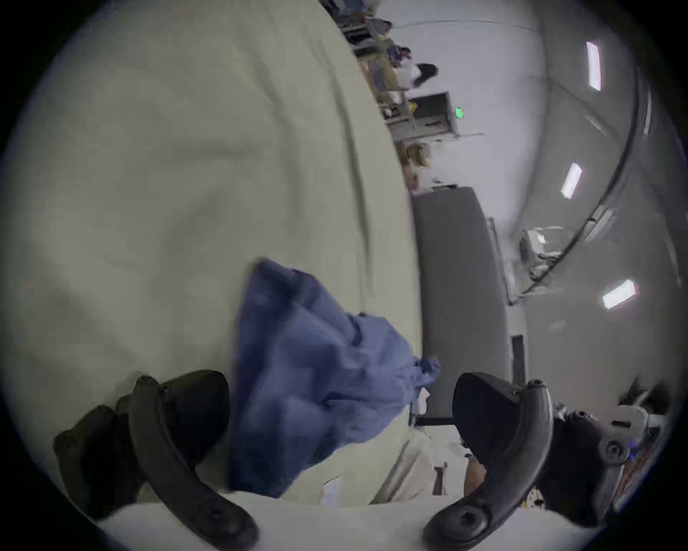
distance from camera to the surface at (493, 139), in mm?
4349 millimeters from the camera.
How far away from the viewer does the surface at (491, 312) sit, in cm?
The surface at (491, 312) sits about 85.9 centimeters away.
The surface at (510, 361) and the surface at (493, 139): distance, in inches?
283.7 inches
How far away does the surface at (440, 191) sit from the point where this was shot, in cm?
Maybe 129.4 centimeters.
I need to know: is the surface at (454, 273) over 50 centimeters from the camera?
yes
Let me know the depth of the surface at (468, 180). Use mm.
The depth is 6276 millimeters.
